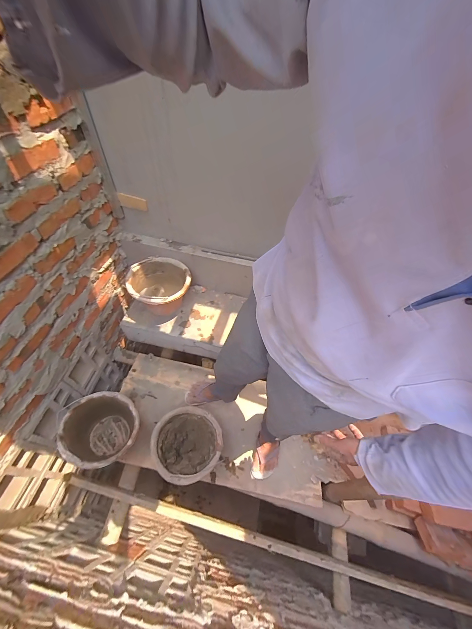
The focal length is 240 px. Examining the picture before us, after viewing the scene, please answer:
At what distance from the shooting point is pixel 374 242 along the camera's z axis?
16.8 centimetres

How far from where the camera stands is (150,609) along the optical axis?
0.509 meters

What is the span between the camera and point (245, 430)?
1058 millimetres

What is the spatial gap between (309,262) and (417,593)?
1262 mm

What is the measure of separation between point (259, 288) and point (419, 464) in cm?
36.2

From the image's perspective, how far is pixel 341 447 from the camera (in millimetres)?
470

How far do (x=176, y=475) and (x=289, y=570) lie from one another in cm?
89.8

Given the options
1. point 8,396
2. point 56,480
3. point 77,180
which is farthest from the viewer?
point 56,480

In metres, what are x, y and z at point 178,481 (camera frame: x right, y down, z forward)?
(-0.190, 0.549, 0.792)

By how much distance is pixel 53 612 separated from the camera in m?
0.414

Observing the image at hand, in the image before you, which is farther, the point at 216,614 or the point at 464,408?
the point at 216,614

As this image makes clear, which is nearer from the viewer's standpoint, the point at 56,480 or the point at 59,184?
the point at 59,184

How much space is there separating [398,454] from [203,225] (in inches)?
33.82

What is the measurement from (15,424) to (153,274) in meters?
0.668

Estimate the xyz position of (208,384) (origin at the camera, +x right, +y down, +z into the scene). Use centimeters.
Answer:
(-12.9, 32.7, 112.7)

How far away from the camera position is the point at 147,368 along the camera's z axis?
1.164 m

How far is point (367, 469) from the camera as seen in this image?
1.425ft

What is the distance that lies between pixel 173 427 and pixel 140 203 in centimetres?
86.3

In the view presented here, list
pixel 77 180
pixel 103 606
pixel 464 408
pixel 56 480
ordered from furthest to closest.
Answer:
pixel 56 480, pixel 77 180, pixel 103 606, pixel 464 408

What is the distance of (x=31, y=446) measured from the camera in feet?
2.586

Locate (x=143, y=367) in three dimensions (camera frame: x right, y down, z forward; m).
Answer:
(-0.446, 0.256, 1.164)

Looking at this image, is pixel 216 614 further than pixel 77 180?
No

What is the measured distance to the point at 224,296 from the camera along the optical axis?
1.140m
